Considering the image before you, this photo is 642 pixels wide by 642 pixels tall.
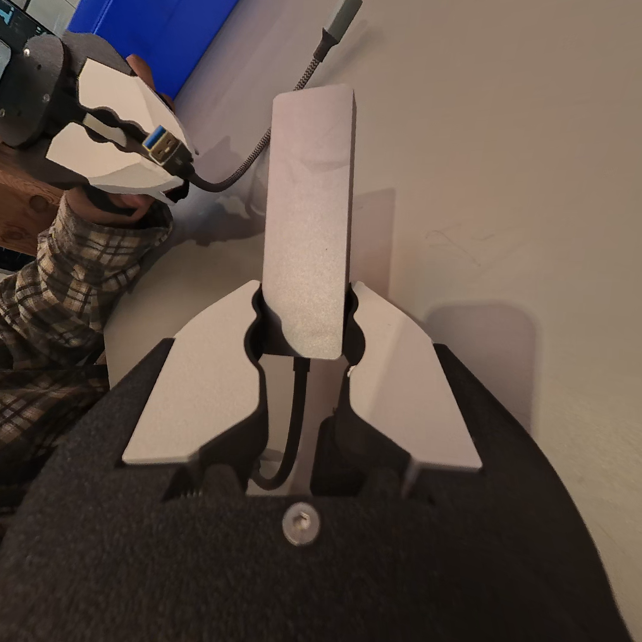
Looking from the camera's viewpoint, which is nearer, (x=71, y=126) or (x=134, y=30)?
(x=71, y=126)

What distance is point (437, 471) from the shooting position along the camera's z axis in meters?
0.064

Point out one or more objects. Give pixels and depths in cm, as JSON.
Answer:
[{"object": "plug", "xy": [163, 147], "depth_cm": 14.2}]

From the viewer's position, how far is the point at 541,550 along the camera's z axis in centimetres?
5.4

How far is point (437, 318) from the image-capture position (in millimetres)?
169

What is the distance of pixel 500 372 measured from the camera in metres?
0.150

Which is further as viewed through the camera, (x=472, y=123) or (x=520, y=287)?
(x=472, y=123)

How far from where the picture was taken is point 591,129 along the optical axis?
0.150 metres

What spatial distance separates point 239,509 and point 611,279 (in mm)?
165

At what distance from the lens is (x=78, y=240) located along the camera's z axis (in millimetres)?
284

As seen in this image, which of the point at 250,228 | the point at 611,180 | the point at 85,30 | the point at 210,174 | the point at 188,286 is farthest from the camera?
the point at 85,30

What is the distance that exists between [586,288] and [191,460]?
6.46 inches

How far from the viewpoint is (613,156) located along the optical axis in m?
0.143

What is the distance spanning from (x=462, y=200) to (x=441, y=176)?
22 mm

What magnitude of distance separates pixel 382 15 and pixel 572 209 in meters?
0.215

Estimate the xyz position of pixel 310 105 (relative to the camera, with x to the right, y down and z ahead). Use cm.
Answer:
(-0.4, -8.1, 11.3)

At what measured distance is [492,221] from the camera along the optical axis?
165 mm

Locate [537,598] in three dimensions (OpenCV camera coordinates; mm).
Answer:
(29, 37, 46)
